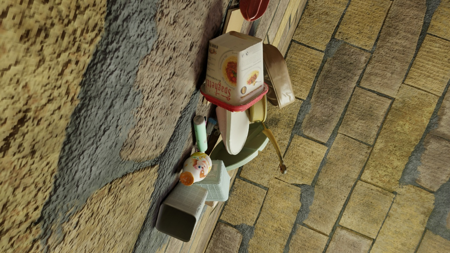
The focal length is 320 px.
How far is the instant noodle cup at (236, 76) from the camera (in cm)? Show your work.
Edges: (232, 30), (232, 111)
Actual size ≈ 15.8 cm
Size in pixels = 111 − 30 = 81 px
Depth = focal length × actual size ÷ size in pixels = 320 × 15.8 ÷ 81 = 62.4 cm
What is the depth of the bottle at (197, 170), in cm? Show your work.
Edges: (206, 154), (184, 185)
Actual size ≈ 9.2 cm
Size in pixels = √((206 − 184)² + (185 − 154)²) = 38 px
Depth = focal length × actual size ÷ size in pixels = 320 × 9.2 ÷ 38 = 77.5 cm
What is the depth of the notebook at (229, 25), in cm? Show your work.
Edges: (235, 8), (209, 103)
Actual size ≈ 22.8 cm
Size in pixels = √((235 − 209)² + (103 − 8)²) = 98 px
Depth = focal length × actual size ÷ size in pixels = 320 × 22.8 ÷ 98 = 74.4 cm
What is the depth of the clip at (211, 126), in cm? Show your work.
Edges: (211, 117), (209, 135)
Actual size ≈ 4.8 cm
Size in pixels = √((211 − 209)² + (135 − 117)²) = 18 px
Depth = focal length × actual size ÷ size in pixels = 320 × 4.8 ÷ 18 = 85.3 cm
